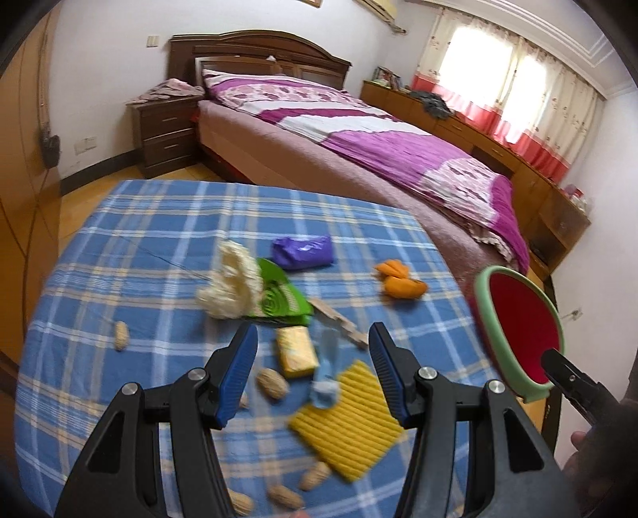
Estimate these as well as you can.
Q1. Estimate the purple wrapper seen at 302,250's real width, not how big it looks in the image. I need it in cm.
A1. 3.9 centimeters

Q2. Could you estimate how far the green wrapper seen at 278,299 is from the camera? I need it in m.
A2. 0.241 meters

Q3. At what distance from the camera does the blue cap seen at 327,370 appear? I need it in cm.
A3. 19.4 centimeters

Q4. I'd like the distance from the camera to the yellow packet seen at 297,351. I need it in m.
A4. 0.196 meters

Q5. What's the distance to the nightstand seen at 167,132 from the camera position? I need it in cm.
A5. 119.1 centimeters

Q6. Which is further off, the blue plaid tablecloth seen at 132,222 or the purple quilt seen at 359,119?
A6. The purple quilt

